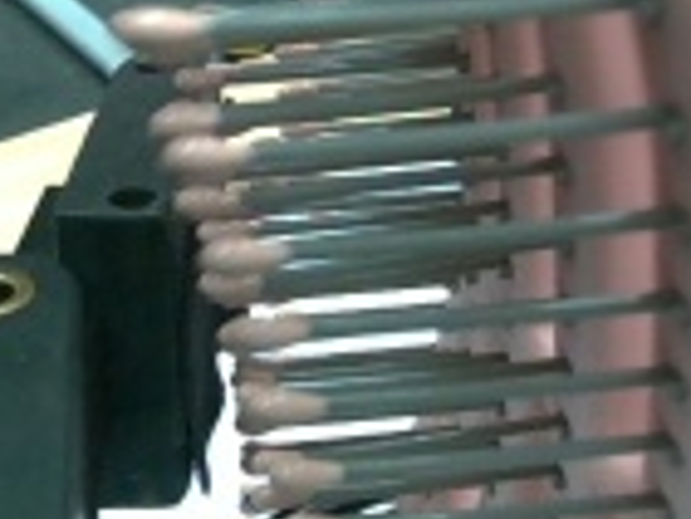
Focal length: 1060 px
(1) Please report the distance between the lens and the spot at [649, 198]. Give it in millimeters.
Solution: 62 millimeters
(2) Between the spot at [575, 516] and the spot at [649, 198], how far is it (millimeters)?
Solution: 24 millimeters
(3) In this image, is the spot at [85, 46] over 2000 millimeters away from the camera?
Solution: no
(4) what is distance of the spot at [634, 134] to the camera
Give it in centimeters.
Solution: 6.0 centimeters
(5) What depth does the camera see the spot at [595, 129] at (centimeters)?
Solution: 6.1 centimeters
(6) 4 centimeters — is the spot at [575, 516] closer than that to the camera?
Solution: no
